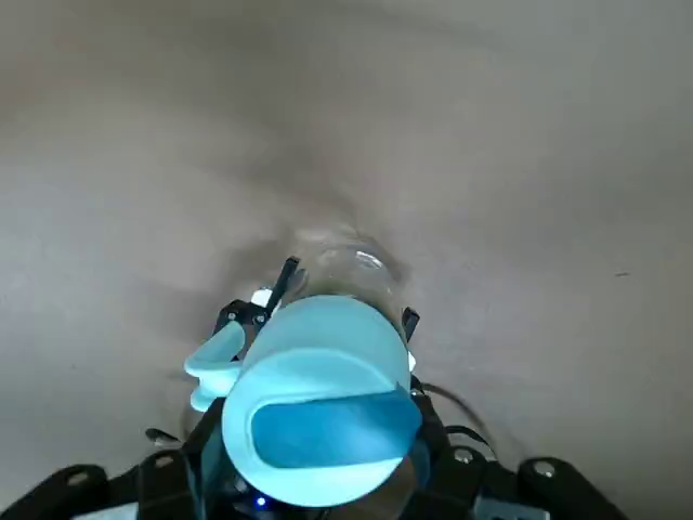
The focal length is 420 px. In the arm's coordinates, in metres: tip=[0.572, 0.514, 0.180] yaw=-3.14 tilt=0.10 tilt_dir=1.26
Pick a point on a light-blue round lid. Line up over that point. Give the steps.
Light-blue round lid: at (324, 356)
Going straight down, the gripper lands at: (325, 408)
Offset right in the image ≈ 0.002 m
Offset up in the image ≈ 0.034 m
Image right, in the arm's axes = (cos(yaw), sin(yaw)) = (cos(-3.14), sin(-3.14)) = (-1.000, -0.002)
Image up, in the arm's axes = (-sin(yaw), cos(yaw)) = (0.002, -1.000)
Move = offset right × image right + offset up × image up = 0.002 × (-1.000, -0.002) + 0.034 × (0.002, -1.000) = (-0.002, -0.034) m
New position = tip + move = (0.572, 0.514) + (-0.002, -0.034) = (0.570, 0.480) m
Distance to move = √((-0.002)² + (-0.034)²) = 0.034 m
Already lined up (within 0.02 m)? 0.034 ≥ 0.02, so no
